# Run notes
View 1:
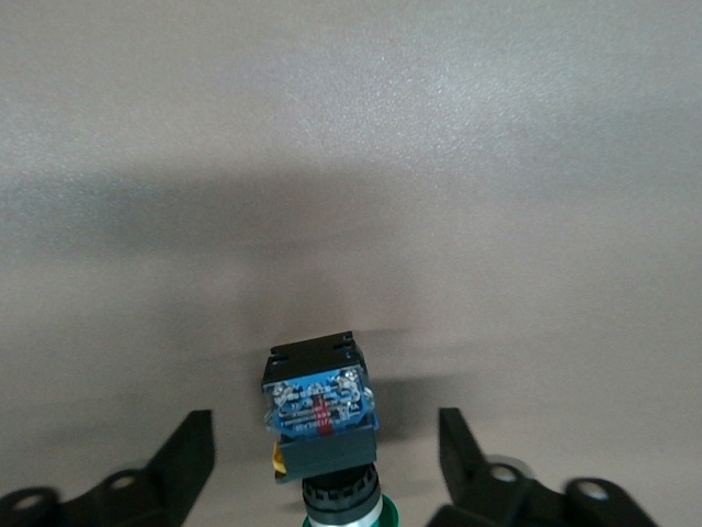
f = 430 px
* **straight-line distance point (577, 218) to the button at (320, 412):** 114 millimeters
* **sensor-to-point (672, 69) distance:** 142 millimeters
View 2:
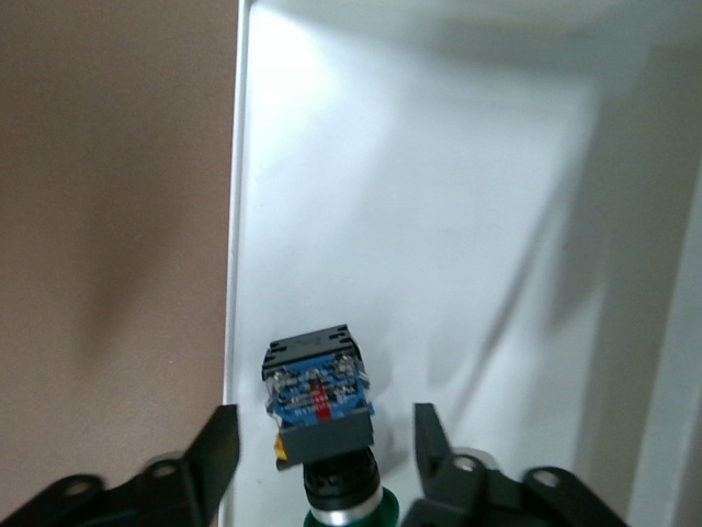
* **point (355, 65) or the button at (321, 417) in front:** the button at (321, 417)
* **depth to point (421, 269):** 205 millimeters
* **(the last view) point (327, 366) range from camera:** 162 millimeters
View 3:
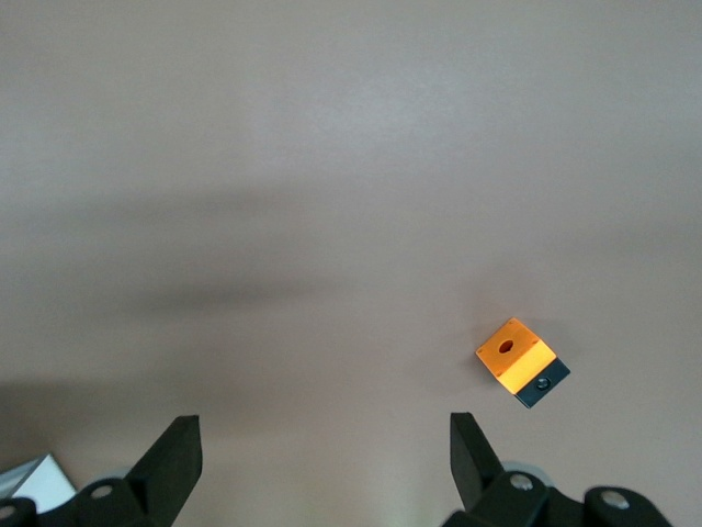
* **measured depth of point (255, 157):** 488 millimeters
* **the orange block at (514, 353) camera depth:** 521 millimeters
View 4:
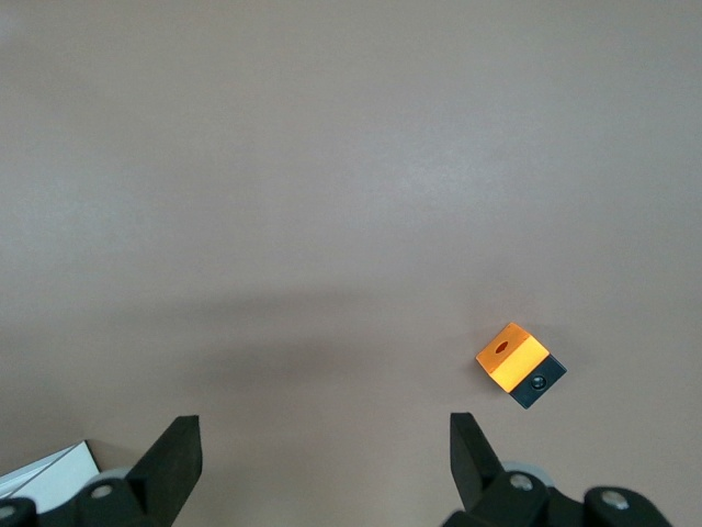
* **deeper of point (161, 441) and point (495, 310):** point (495, 310)
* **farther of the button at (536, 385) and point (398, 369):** point (398, 369)
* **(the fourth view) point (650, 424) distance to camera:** 594 millimeters
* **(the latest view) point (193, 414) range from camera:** 620 millimeters
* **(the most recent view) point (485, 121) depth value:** 558 millimeters
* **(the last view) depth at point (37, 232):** 600 millimeters
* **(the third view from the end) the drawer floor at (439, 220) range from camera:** 202 millimeters
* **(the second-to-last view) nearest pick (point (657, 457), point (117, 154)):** point (117, 154)
